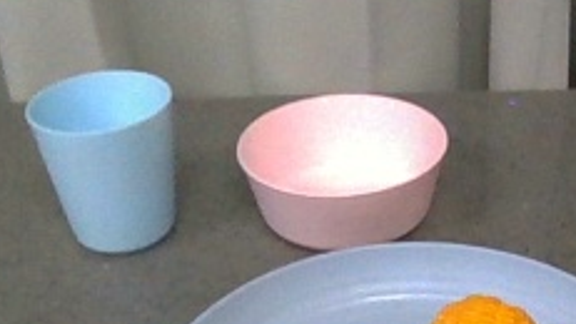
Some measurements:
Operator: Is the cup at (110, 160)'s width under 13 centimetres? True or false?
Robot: True
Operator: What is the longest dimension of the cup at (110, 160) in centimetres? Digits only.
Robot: 10.1
